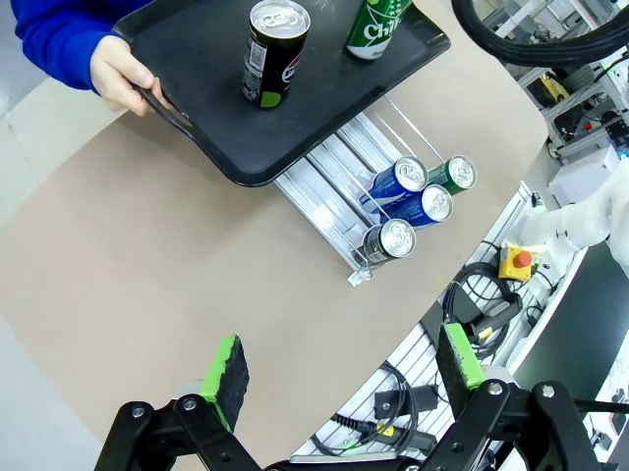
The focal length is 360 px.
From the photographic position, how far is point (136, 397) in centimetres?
45.2

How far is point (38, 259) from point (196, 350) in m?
0.295

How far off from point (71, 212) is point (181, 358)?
287mm

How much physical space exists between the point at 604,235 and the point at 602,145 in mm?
1561

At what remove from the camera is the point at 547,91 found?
177.0cm

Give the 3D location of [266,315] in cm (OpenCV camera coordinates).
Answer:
(-7.0, 11.5, 52.3)

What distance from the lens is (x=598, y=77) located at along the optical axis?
4.487ft

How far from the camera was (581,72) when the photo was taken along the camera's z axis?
5.738ft

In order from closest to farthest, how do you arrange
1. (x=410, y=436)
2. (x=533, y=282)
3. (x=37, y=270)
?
(x=37, y=270)
(x=410, y=436)
(x=533, y=282)

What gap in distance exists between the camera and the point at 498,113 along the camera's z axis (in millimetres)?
729

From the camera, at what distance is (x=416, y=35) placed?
1.589 feet

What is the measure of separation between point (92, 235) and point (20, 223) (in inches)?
5.79

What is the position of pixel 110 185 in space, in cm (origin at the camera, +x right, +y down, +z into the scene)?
(-31.8, -8.3, 49.3)

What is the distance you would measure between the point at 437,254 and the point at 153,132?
0.531 meters

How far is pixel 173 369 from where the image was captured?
0.475 metres

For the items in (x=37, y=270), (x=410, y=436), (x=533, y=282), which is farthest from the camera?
(x=533, y=282)

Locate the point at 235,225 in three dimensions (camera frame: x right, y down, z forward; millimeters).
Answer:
(-119, -21, 534)

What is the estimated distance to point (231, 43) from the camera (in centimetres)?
42.7

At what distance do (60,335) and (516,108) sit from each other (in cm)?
106.4

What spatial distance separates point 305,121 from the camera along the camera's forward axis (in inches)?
17.01

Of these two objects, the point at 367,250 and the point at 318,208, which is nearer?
the point at 367,250

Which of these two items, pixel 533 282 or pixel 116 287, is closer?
pixel 116 287

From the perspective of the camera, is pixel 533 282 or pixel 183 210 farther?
pixel 533 282
